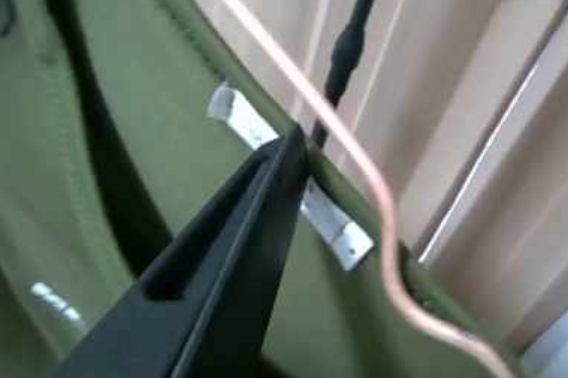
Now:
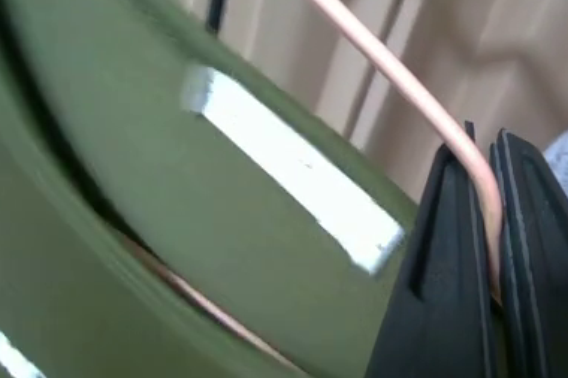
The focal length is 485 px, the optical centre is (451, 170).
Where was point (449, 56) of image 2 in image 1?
out of view
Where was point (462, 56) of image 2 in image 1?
out of view
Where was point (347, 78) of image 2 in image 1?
[487, 83]
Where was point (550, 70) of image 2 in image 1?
out of view
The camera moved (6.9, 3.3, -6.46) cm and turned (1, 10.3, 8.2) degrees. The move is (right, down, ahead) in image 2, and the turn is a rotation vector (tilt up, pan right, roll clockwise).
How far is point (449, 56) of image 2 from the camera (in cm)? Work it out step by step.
Same point in image 1: out of view, so can't triangulate
Estimated depth ≈ 63.6 cm
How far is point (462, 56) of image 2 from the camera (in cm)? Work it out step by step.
Same point in image 1: out of view, so can't triangulate
Estimated depth ≈ 62.7 cm
